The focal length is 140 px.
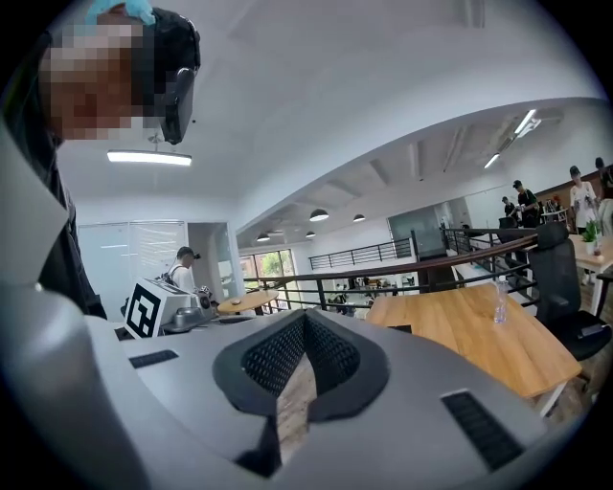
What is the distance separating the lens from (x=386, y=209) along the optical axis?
5927 mm

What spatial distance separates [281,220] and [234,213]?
3640mm

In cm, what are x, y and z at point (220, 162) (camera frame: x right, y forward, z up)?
(-187.6, 264.6, 169.8)

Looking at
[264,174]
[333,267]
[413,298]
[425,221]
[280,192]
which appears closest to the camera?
[413,298]

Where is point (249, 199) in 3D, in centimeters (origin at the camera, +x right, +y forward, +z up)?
(-113.8, 268.7, 80.5)

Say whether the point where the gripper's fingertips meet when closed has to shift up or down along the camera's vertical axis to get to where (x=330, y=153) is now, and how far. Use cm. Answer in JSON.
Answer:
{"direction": "up", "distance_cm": 102.5}

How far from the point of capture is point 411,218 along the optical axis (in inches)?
218.83

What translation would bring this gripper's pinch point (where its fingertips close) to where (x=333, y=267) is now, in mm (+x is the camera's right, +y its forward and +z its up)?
(1451, 7618, -1431)

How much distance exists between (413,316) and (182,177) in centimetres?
402.7

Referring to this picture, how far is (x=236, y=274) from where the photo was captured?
111.07 inches

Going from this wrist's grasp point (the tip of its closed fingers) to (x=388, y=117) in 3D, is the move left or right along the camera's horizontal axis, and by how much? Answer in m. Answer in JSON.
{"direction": "right", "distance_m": 0.783}

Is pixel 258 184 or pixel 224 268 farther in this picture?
pixel 224 268

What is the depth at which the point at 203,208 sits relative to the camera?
2583 mm

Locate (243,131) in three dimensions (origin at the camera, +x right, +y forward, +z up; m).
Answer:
(-1.153, 2.141, 1.978)

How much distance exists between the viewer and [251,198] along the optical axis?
104.01 inches

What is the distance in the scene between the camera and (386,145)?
1.104m

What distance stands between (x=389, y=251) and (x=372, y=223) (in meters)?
1.531

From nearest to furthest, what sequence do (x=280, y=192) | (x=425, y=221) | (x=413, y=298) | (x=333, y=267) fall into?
(x=413, y=298) → (x=280, y=192) → (x=425, y=221) → (x=333, y=267)

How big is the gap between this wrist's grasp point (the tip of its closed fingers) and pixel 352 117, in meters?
1.893

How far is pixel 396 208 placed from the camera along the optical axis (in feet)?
18.581

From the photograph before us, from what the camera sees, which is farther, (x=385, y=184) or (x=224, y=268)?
(x=385, y=184)

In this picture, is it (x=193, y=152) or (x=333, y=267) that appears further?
(x=333, y=267)

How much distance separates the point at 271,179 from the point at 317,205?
13.800 ft

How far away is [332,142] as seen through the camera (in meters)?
1.447

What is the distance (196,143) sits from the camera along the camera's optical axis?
6.447 feet

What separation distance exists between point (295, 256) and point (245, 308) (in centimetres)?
633.2

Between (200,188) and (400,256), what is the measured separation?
7.382 metres
